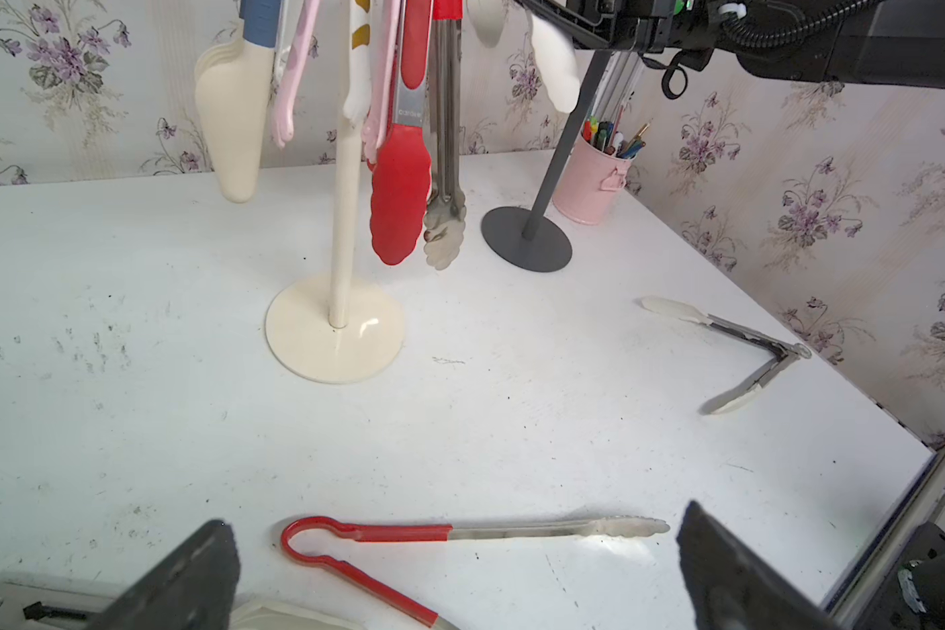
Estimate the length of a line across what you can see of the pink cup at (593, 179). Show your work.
Actual size ~ 11.0 cm
Edge pixels: (576, 222), (604, 153)
Apparent size = sqrt((604 - 576)**2 + (222 - 153)**2) = 74 px
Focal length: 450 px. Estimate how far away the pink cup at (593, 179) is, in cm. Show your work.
Distance = focal length * actual size / apparent size = 450 * 11.0 / 74 = 66.9 cm
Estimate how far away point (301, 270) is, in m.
0.513
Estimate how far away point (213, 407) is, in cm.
37.9
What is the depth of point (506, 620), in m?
0.328
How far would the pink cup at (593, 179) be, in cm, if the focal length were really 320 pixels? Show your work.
Distance = focal length * actual size / apparent size = 320 * 11.0 / 74 = 47.6 cm
